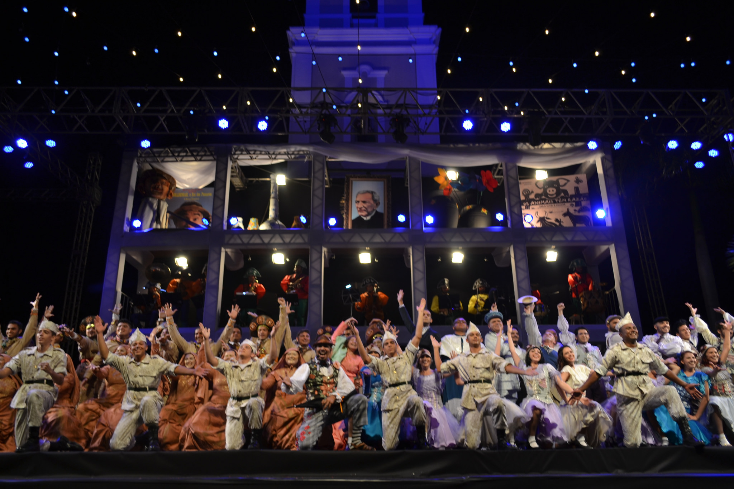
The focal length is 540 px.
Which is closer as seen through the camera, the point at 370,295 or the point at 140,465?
the point at 140,465

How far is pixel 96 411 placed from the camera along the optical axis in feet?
21.2

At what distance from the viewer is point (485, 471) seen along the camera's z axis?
552 cm

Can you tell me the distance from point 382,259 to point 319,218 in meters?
2.22

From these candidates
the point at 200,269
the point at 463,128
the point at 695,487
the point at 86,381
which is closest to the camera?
the point at 695,487

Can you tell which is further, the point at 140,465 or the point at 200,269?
the point at 200,269

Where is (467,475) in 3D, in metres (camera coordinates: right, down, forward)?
(1.02, 2.35, 5.46)

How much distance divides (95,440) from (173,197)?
7838 millimetres

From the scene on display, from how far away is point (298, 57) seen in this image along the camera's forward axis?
15086 millimetres

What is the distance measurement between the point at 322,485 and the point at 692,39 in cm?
1196

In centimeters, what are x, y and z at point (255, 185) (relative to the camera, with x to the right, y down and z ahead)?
(-297, -157, 1423)

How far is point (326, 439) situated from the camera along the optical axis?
5.93m

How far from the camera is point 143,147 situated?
41.3 feet

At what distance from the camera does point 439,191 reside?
13.0 meters

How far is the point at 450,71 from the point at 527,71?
199 cm

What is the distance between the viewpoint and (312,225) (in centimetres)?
1237

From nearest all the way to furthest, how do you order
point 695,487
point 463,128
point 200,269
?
1. point 695,487
2. point 463,128
3. point 200,269

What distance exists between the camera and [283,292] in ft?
43.5

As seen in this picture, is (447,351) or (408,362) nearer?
(408,362)

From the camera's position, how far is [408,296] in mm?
13266

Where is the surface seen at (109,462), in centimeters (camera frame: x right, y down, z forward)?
(-268, 227, 559)

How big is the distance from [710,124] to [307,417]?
10.2 meters

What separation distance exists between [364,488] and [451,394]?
66.4 inches
